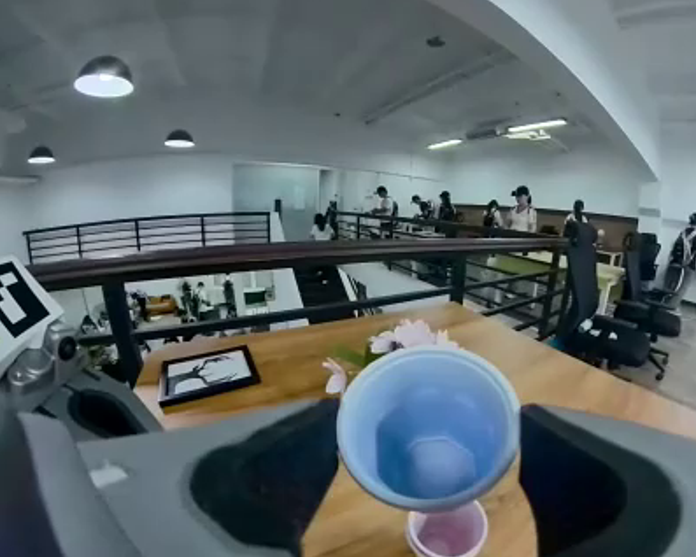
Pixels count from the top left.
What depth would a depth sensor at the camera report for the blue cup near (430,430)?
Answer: 0.10 m
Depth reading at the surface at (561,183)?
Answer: 4.13 m
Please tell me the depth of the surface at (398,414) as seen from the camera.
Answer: 0.10 m
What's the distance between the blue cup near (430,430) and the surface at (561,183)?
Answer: 6.26 m
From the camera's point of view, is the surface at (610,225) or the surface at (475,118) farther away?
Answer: the surface at (475,118)
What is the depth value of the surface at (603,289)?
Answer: 1.41 m
